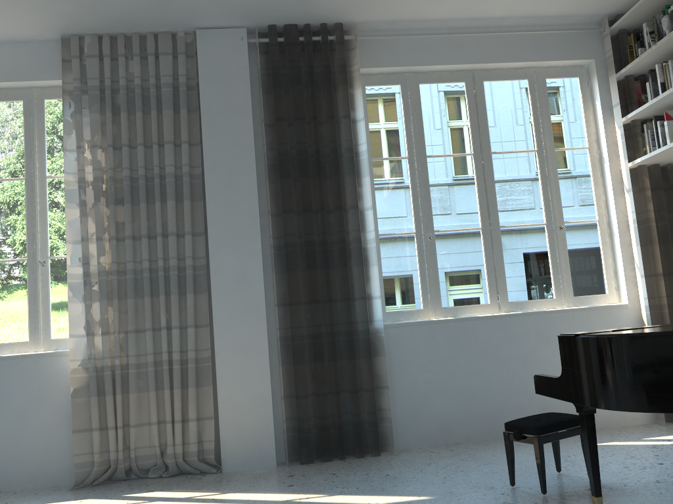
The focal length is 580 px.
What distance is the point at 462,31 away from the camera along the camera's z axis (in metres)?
4.68

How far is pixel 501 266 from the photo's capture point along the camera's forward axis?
4578mm

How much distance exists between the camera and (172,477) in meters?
3.98

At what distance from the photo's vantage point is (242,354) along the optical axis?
13.5ft

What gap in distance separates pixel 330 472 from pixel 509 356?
1626mm

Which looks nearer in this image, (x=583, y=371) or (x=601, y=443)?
(x=583, y=371)

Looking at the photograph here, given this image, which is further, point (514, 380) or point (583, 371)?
point (514, 380)

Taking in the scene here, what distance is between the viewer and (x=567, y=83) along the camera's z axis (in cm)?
482

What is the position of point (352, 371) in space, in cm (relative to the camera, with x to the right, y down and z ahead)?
(11, 80, 414)

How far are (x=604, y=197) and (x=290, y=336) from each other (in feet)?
9.14

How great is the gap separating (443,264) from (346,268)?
83 cm

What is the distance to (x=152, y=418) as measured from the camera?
400 centimetres

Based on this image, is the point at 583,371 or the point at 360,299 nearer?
the point at 583,371

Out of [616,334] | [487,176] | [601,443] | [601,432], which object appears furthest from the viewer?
[487,176]

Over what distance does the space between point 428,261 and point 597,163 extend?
5.40 feet

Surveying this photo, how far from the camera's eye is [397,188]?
15.0 feet

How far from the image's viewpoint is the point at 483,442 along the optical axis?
426 centimetres

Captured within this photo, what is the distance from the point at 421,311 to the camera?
4.48 metres

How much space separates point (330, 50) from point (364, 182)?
42.7 inches

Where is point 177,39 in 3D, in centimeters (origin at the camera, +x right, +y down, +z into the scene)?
(-119, -165, 437)

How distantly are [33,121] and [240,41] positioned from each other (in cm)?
166

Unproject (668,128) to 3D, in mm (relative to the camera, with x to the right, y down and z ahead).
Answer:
(2417, -957, 4248)

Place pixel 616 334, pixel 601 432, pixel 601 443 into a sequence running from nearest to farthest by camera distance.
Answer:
pixel 616 334 → pixel 601 443 → pixel 601 432
